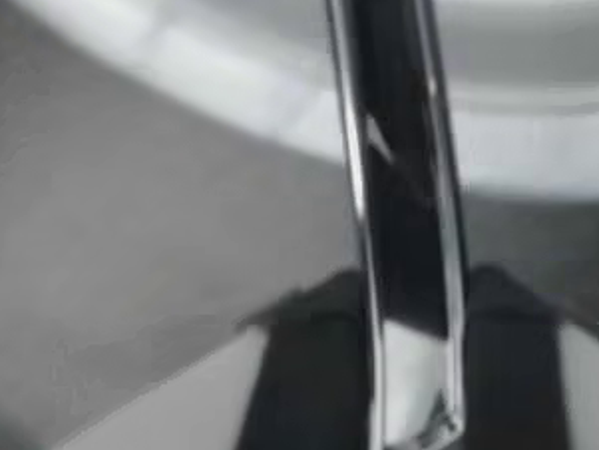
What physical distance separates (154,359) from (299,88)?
0.091 meters

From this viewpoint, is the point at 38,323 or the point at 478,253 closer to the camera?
the point at 478,253

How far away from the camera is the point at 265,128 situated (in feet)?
0.746

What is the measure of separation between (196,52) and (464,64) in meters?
0.048

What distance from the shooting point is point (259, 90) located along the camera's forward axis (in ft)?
0.738

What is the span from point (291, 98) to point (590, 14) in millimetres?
54

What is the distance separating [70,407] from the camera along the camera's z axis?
0.309m

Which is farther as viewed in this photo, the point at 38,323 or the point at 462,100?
the point at 38,323

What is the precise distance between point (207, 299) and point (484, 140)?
80 millimetres

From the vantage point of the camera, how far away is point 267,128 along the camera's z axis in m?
0.227

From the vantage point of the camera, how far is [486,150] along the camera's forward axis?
0.216 m

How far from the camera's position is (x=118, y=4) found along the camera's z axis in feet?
0.747

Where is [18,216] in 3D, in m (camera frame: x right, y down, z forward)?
(-0.060, -0.002, 0.280)

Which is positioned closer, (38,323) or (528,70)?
(528,70)

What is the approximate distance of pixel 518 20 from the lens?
0.203 m

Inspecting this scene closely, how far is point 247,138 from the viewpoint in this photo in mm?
240

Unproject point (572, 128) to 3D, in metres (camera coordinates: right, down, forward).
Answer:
(0.045, -0.016, 0.207)

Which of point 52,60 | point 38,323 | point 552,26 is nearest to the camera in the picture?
point 552,26

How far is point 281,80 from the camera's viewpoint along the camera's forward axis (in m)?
0.223

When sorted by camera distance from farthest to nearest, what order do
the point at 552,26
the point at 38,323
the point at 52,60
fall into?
the point at 38,323
the point at 52,60
the point at 552,26

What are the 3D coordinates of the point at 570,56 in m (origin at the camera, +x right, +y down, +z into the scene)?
(0.043, -0.027, 0.202)

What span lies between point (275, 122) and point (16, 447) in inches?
5.54
